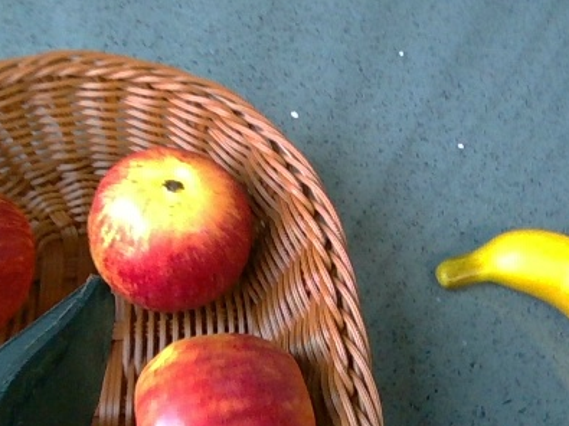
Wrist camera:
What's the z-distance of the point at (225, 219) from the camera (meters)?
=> 0.241
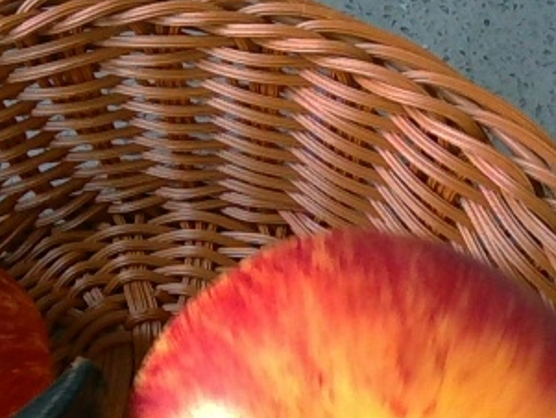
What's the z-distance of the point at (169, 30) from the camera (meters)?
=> 0.178
